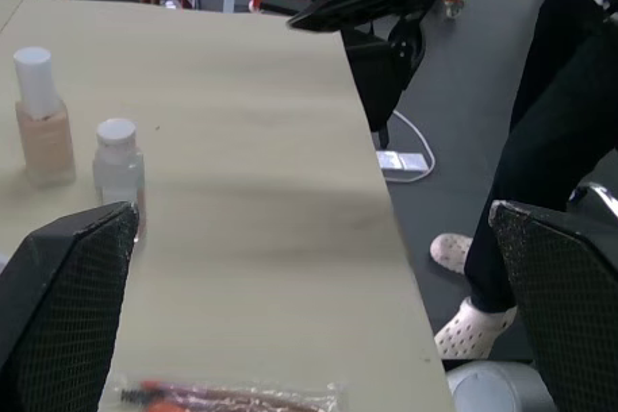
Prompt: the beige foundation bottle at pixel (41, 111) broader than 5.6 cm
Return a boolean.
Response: false

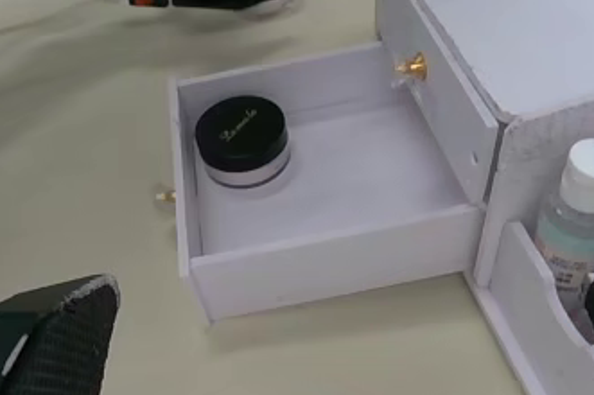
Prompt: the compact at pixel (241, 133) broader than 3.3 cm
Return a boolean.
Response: true

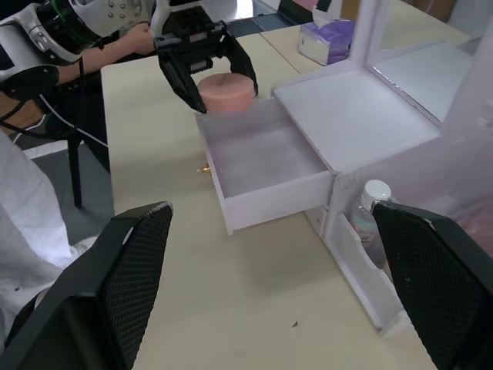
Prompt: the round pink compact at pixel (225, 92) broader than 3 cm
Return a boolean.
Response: true

